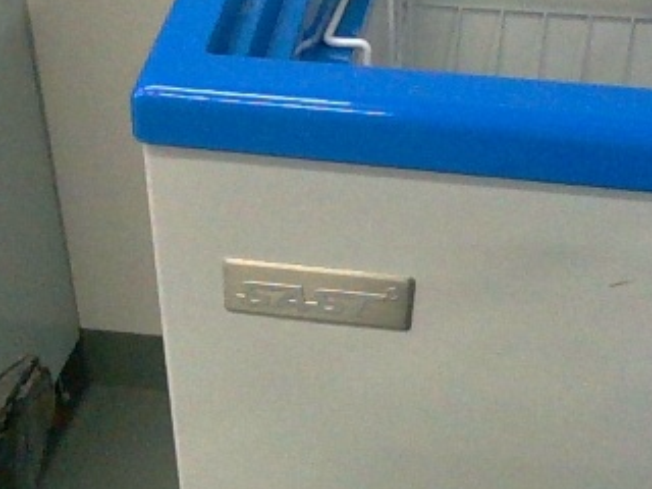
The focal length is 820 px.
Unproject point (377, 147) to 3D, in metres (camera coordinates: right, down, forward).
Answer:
(0.017, -0.033, 0.273)

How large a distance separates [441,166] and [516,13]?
0.550 metres

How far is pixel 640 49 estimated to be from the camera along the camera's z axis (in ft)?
2.539

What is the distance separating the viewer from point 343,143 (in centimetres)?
27.4

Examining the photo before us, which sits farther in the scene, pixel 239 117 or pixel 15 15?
pixel 15 15

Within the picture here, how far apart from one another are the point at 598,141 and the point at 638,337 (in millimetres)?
84

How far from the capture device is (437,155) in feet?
0.887

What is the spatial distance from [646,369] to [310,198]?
0.465 ft

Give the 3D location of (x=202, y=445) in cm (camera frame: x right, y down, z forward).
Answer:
(-5.6, 9.1, 37.1)

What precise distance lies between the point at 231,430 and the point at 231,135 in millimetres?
146

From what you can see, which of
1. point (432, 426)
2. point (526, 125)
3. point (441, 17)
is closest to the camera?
point (526, 125)

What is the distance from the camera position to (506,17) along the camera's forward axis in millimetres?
770

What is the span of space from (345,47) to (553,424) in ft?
0.601

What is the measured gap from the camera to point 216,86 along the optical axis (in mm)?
276

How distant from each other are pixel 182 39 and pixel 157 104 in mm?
34

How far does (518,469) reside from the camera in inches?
13.60

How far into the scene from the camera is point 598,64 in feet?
2.582

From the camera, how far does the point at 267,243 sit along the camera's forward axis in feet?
0.999

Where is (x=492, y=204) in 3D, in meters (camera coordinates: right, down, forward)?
(0.057, -0.014, 0.280)

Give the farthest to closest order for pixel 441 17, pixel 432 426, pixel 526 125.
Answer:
pixel 441 17
pixel 432 426
pixel 526 125

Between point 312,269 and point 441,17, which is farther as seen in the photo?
point 441,17

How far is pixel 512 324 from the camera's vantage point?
12.05 inches

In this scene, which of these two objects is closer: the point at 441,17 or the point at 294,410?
the point at 294,410
